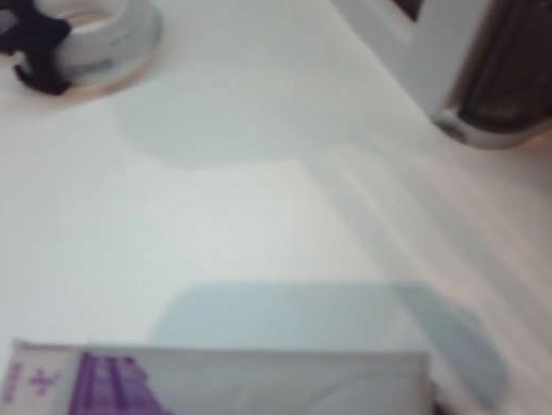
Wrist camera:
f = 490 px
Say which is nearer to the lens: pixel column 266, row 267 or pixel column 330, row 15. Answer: Pixel column 266, row 267
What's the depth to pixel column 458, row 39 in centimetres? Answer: 13.4 centimeters
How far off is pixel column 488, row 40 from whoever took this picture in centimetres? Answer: 12.8 centimeters
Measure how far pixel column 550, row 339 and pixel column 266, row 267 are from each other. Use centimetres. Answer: 7.2 centimeters
